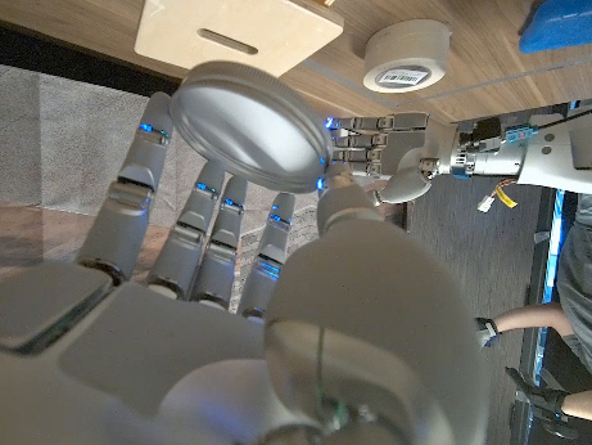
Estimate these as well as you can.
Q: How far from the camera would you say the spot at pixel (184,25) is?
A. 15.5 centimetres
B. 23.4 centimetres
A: B
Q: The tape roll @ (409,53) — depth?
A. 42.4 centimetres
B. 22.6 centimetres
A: A
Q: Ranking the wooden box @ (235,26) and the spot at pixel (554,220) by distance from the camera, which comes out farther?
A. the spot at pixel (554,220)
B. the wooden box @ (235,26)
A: A
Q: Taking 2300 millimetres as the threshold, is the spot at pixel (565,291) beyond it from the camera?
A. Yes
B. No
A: B
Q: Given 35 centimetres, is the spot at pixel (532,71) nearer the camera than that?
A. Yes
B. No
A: B
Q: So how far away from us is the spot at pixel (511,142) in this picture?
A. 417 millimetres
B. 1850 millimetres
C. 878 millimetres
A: A
